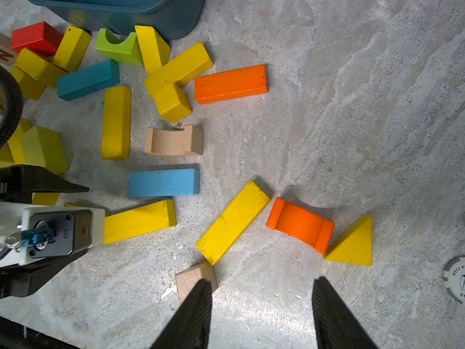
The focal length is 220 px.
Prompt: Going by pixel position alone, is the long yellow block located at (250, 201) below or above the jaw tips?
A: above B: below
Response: A: above

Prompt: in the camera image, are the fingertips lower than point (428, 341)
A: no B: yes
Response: A: no

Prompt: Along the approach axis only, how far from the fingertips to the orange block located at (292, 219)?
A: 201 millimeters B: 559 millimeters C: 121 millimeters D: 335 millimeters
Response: C: 121 millimeters

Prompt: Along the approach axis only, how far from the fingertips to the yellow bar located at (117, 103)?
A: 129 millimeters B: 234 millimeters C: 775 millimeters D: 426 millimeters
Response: B: 234 millimeters

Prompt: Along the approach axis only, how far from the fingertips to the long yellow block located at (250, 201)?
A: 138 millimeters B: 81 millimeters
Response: A: 138 millimeters

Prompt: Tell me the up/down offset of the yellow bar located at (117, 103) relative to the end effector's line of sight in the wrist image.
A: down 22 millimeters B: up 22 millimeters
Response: B: up 22 millimeters

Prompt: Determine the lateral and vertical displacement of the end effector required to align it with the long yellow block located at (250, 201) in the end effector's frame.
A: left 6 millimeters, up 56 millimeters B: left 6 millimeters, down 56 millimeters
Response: B: left 6 millimeters, down 56 millimeters

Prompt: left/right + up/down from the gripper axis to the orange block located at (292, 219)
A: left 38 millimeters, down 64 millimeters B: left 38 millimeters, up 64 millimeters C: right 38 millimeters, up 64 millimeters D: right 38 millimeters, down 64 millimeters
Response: D: right 38 millimeters, down 64 millimeters

